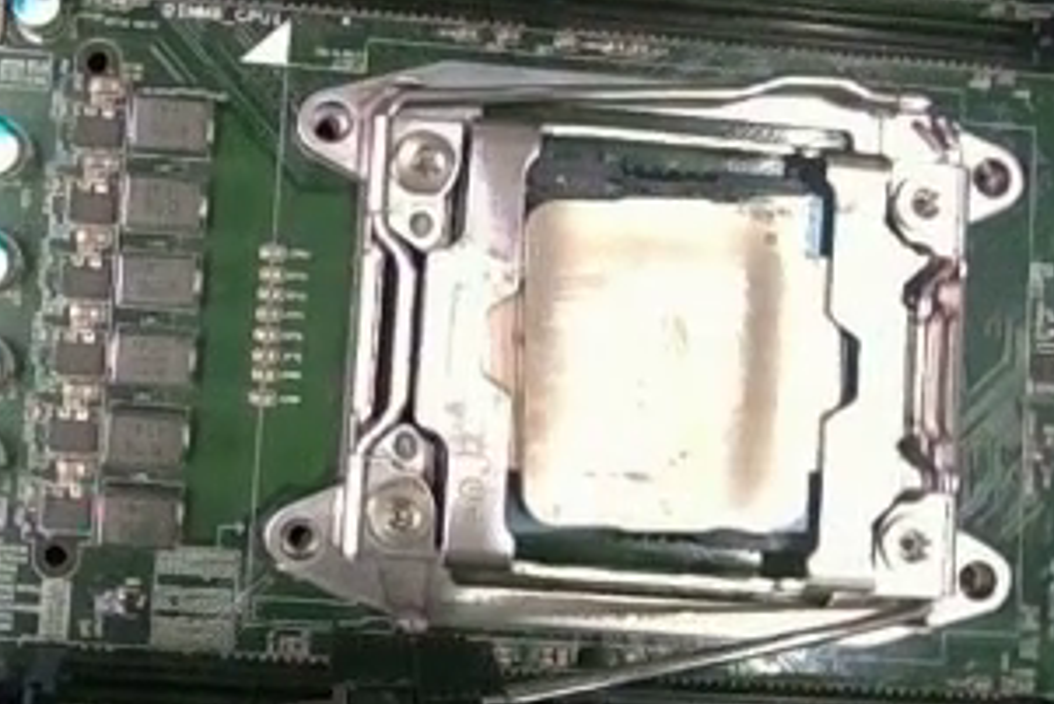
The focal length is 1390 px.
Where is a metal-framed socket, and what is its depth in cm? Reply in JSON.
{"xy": [383, 359], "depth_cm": 18.6}
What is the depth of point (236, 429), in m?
0.188
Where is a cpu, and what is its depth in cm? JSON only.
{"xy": [663, 359], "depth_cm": 18.4}
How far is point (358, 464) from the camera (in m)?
0.184
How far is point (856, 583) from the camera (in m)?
0.185
